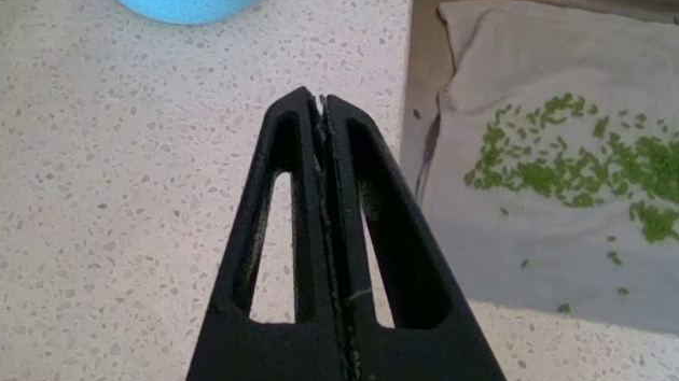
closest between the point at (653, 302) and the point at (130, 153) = point at (130, 153)
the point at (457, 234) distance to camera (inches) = 22.3
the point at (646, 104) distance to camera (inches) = 25.1
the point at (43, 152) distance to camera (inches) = 12.4
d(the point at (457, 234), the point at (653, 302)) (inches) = 6.1
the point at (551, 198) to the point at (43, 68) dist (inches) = 16.1
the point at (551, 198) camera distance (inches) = 23.0
